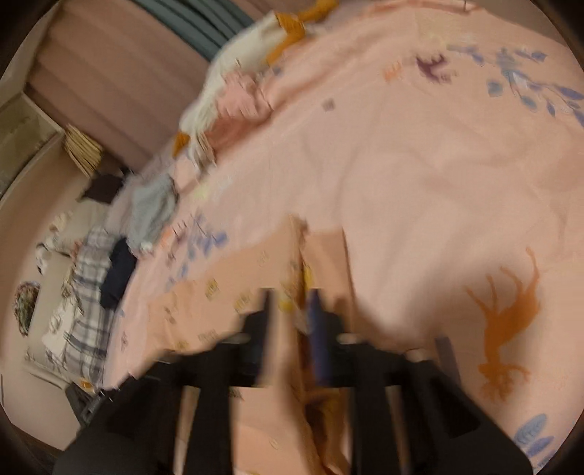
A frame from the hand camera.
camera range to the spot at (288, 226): 22.3cm.
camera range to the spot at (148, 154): 136.2cm.
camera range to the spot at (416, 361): 6.2cm.
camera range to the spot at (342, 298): 15.6cm.
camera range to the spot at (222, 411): 4.6cm.
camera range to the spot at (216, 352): 7.1cm.
